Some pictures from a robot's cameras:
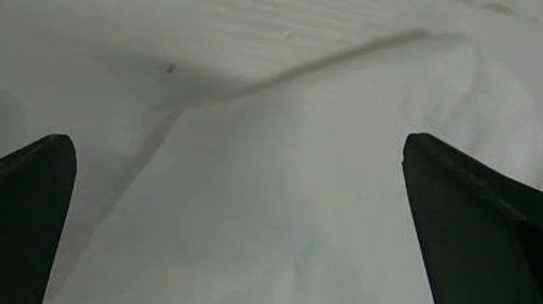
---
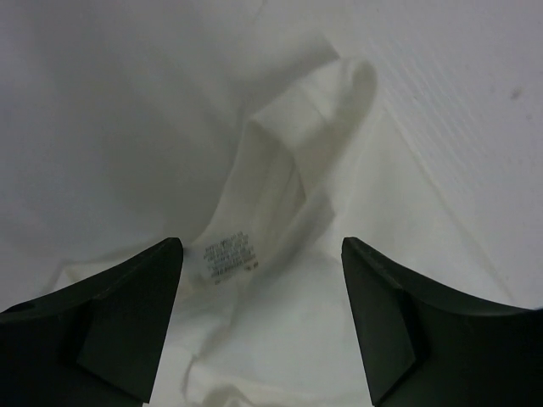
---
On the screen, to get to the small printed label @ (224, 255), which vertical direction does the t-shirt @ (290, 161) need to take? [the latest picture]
down
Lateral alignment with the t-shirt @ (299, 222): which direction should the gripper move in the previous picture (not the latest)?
right
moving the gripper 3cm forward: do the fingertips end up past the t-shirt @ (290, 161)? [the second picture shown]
no
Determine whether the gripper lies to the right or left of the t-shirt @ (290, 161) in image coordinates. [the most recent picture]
left
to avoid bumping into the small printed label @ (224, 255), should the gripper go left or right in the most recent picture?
right
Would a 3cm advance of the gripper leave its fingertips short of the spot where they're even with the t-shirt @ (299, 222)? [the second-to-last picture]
no
